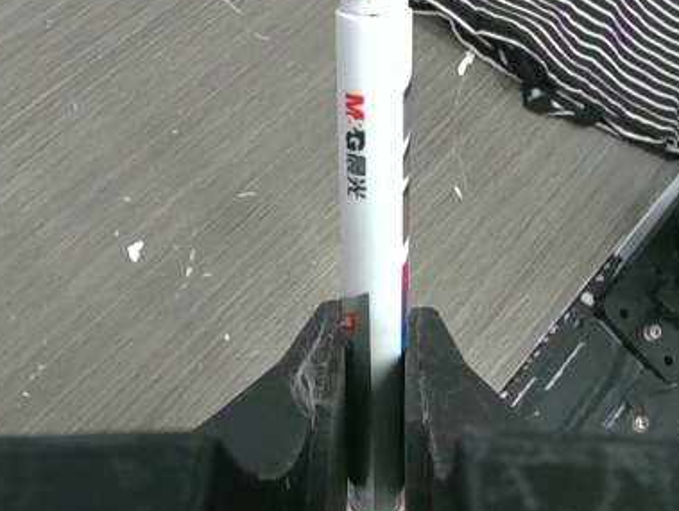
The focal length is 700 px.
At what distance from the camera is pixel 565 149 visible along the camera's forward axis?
1.447ft

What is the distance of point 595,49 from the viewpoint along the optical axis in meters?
0.451

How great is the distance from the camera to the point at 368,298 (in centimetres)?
10.8

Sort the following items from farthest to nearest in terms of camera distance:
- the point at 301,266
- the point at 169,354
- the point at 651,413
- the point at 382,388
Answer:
the point at 651,413
the point at 301,266
the point at 169,354
the point at 382,388

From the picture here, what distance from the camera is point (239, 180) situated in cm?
38.0

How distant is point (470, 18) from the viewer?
1.385 feet

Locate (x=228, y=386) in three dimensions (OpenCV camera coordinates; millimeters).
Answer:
(-55, 65, 356)

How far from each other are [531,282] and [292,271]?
14.4cm

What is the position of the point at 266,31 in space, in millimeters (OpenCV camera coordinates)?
(-42, -129, 404)

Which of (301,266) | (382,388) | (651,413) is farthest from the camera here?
(651,413)

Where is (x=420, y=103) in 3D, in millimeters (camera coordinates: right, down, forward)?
(49, -92, 420)

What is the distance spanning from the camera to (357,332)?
4.44 inches

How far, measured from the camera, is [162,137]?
0.374 metres

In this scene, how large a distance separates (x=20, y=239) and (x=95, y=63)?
0.330 feet

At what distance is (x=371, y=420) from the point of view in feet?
0.387

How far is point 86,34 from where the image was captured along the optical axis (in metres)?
0.376

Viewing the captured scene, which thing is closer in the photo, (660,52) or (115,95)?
(115,95)

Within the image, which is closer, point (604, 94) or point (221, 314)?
point (221, 314)

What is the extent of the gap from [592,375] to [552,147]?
0.470 ft

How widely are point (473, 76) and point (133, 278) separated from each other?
9.37 inches

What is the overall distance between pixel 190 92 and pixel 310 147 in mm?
72

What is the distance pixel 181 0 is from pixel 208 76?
4.7cm

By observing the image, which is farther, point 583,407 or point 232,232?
point 583,407
